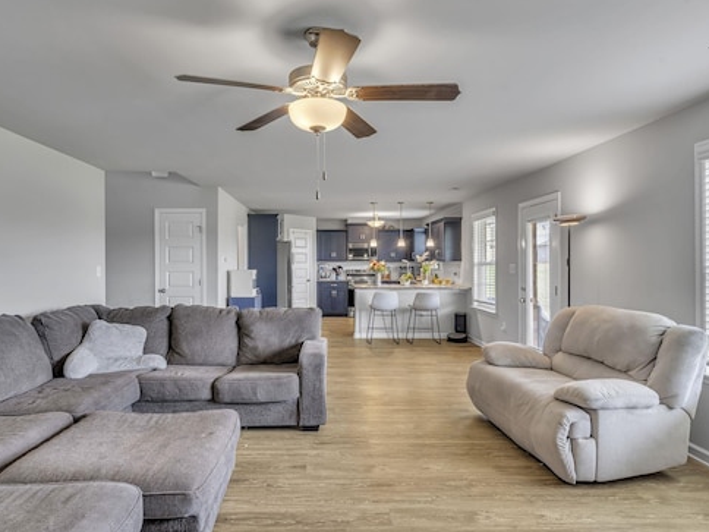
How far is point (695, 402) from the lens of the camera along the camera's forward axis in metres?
2.85

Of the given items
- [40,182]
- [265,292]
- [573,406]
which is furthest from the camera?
[265,292]

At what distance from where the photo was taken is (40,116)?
10.2ft

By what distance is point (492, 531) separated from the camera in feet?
7.19

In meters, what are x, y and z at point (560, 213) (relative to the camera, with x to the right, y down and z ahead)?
(2.16, -0.56, 4.83)

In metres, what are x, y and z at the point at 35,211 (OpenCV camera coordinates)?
(-2.98, -0.51, 3.85)

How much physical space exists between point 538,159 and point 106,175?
537 centimetres

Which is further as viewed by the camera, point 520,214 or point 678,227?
point 520,214

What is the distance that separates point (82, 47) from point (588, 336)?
3.74 m

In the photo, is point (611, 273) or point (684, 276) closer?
point (684, 276)

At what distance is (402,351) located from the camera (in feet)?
21.4

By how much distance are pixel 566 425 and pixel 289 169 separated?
12.4ft

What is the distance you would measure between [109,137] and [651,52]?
391 centimetres

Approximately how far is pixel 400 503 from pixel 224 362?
196 cm

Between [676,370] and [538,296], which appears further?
[538,296]

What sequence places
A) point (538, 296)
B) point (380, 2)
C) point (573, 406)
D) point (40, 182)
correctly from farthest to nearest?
point (538, 296) → point (40, 182) → point (573, 406) → point (380, 2)

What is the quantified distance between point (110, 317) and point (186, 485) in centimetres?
264

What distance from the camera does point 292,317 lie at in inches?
154

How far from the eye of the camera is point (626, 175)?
12.6 ft

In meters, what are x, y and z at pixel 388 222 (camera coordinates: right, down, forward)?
(0.83, -1.11, 11.12)

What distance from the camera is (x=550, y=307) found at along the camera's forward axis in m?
5.06

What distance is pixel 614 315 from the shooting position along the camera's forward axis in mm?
3268

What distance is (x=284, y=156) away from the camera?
4.47 meters
